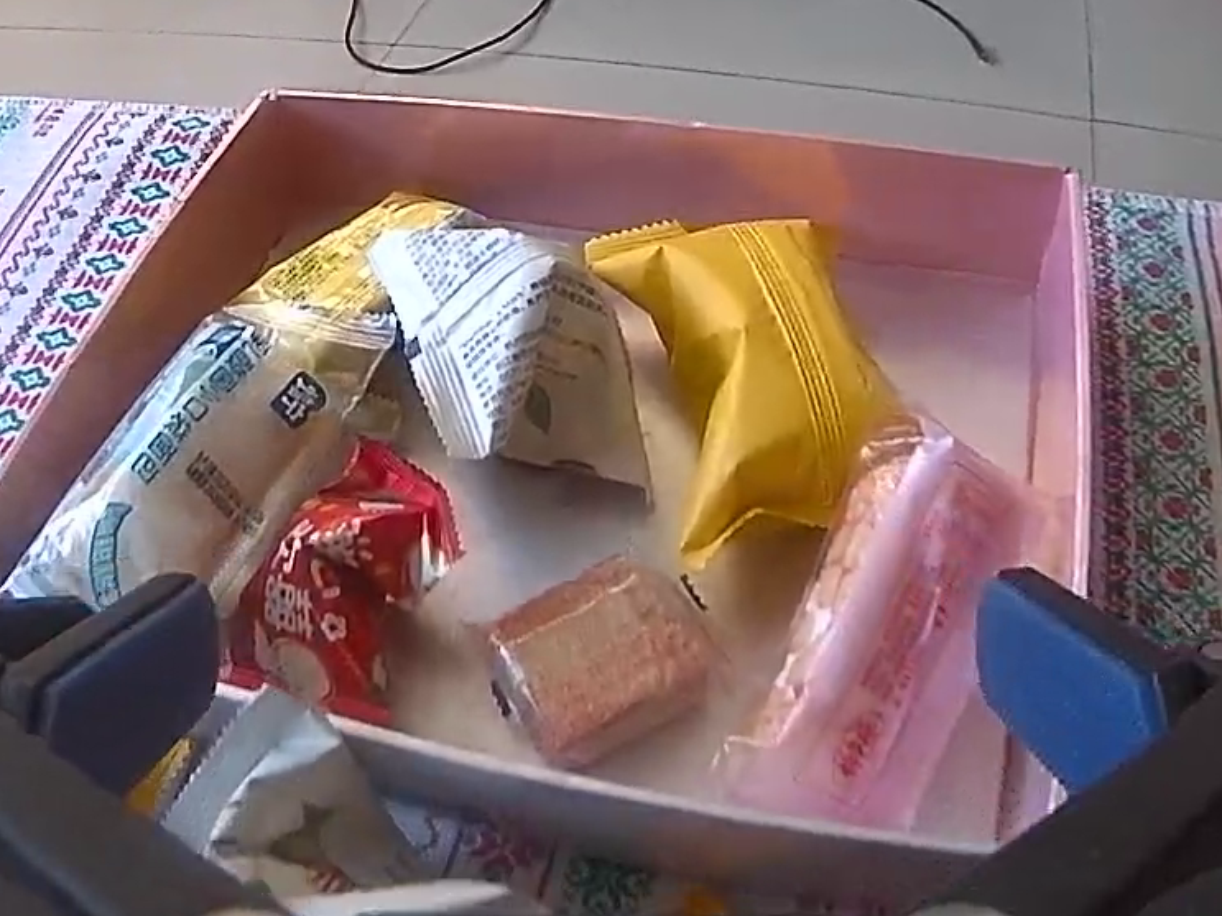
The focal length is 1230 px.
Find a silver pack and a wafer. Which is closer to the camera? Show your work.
Silver pack: at (295, 803), depth ≈ 21.2 cm
Wafer: at (596, 655), depth ≈ 25.5 cm
Depths: 21.2 < 25.5
Answer: silver pack
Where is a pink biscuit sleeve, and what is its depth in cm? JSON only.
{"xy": [887, 648], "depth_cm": 23.1}
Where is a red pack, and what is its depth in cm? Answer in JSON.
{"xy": [344, 582], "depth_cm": 26.1}
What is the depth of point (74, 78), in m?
1.10
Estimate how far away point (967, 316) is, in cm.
34.4
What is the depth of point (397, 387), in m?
0.33
